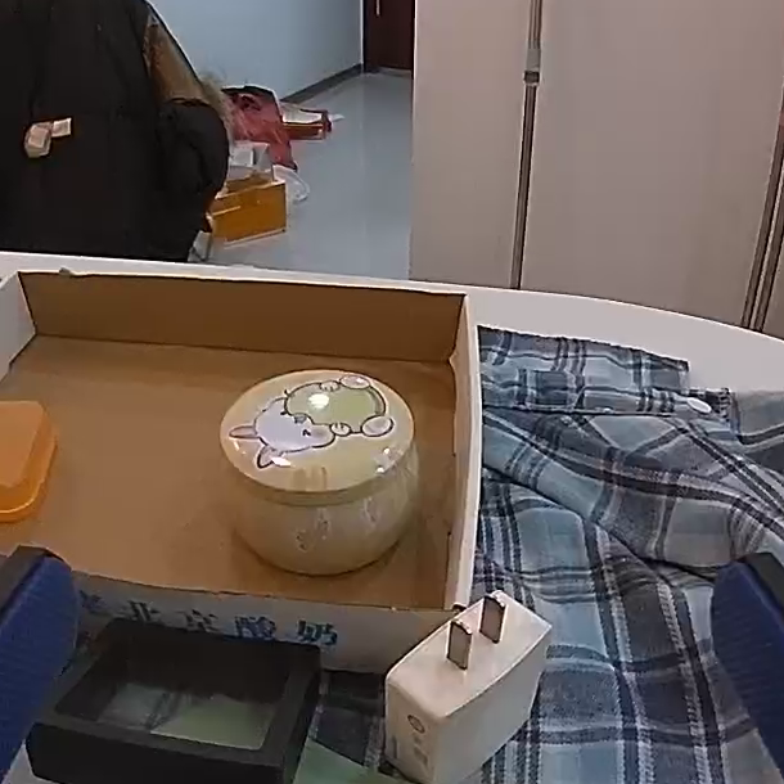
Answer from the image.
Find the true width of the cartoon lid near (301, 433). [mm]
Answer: About 67 millimeters
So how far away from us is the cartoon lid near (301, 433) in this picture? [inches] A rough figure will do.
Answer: About 11 inches
